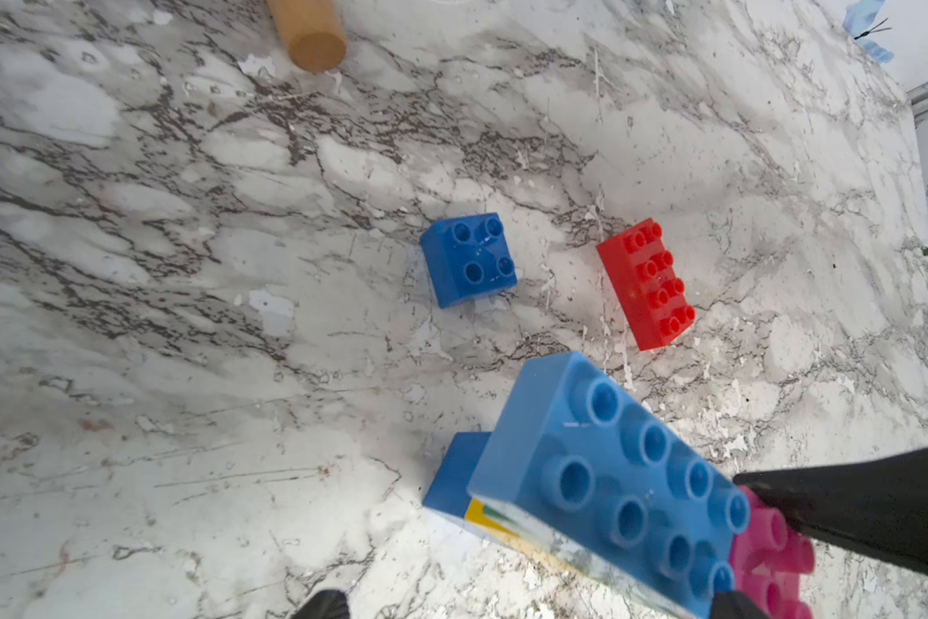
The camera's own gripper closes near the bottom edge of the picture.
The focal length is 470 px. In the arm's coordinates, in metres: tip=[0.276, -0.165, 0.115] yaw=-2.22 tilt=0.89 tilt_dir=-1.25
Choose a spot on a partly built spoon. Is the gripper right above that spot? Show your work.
Partly built spoon: pixel (610, 477)
Going straight down, the gripper lands at: (371, 540)
Error right in the picture ≈ 0.007 m
Error up in the picture ≈ 0.024 m
Picture right, in the arm's axes = (cos(yaw), sin(yaw)) = (cos(-2.22), sin(-2.22)) = (-0.605, -0.797)
Picture up, in the arm's axes = (-sin(yaw), cos(yaw)) = (0.797, -0.605)
Move = error right × picture right + error up × picture up = 0.007 × (-0.605, -0.797) + 0.024 × (0.797, -0.605) = (0.015, -0.020) m
Target = tip + move = (0.276, -0.165) + (0.015, -0.020) = (0.291, -0.185) m
Length of the move = √(0.015² + (-0.020)²) = 0.025 m
Lined up (within 0.02 m)? 0.025 ≥ 0.02, so no
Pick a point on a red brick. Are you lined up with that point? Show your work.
Red brick: pixel (647, 284)
Going straight down, the gripper lands at: (371, 540)
Error right in the picture ≈ 0.137 m
Error up in the picture ≈ 0.118 m
Picture right, in the arm's axes = (cos(yaw), sin(yaw)) = (cos(-2.22), sin(-2.22)) = (-0.605, -0.797)
Picture up, in the arm's axes = (-sin(yaw), cos(yaw)) = (0.797, -0.605)
Move = error right × picture right + error up × picture up = 0.137 × (-0.605, -0.797) + 0.118 × (0.797, -0.605) = (0.011, -0.181) m
Target = tip + move = (0.276, -0.165) + (0.011, -0.181) = (0.287, -0.346) m
Length of the move = √(0.011² + (-0.181)²) = 0.181 m
Lined up (within 0.02 m)? 0.181 ≥ 0.02, so no
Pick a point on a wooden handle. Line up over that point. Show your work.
Wooden handle: pixel (295, 1)
Going straight down, the gripper lands at: (371, 540)
Error right in the picture ≈ -0.050 m
Error up in the picture ≈ 0.175 m
Picture right, in the arm's axes = (cos(yaw), sin(yaw)) = (cos(-2.22), sin(-2.22)) = (-0.605, -0.797)
Picture up, in the arm's axes = (-sin(yaw), cos(yaw)) = (0.797, -0.605)
Move = error right × picture right + error up × picture up = -0.050 × (-0.605, -0.797) + 0.175 × (0.797, -0.605) = (0.170, -0.066) m
Target = tip + move = (0.276, -0.165) + (0.170, -0.066) = (0.446, -0.231) m
Length of the move = √(0.170² + (-0.066)²) = 0.182 m
Lined up already (within 0.02 m)? 0.182 ≥ 0.02, so no
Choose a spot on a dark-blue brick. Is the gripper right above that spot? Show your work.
Dark-blue brick: pixel (470, 259)
Going straight down, the gripper lands at: (371, 540)
Error right in the picture ≈ 0.027 m
Error up in the picture ≈ 0.106 m
Picture right, in the arm's axes = (cos(yaw), sin(yaw)) = (cos(-2.22), sin(-2.22)) = (-0.605, -0.797)
Picture up, in the arm's axes = (-sin(yaw), cos(yaw)) = (0.797, -0.605)
Move = error right × picture right + error up × picture up = 0.027 × (-0.605, -0.797) + 0.106 × (0.797, -0.605) = (0.068, -0.086) m
Target = tip + move = (0.276, -0.165) + (0.068, -0.086) = (0.344, -0.251) m
Length of the move = √(0.068² + (-0.086)²) = 0.110 m
Lined up (within 0.02 m)? 0.110 ≥ 0.02, so no
